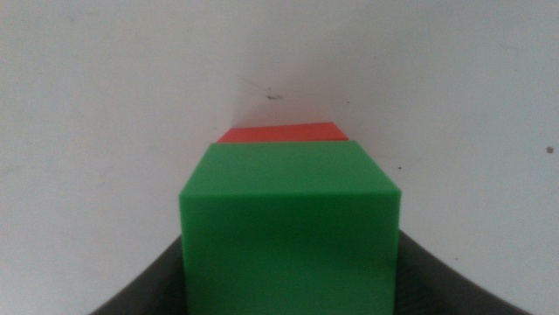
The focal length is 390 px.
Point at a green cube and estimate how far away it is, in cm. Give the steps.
Position in the image: (290, 204)
Endpoints: (182, 227), (397, 227)
Apparent size = 397 - 182 = 215 px
True size ≈ 5.3 cm
Depth = focal length * true size / apparent size = 390 * 5.3 / 215 = 9.6 cm
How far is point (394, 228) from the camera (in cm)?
9.8
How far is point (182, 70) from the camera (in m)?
0.18
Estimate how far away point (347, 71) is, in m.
0.18
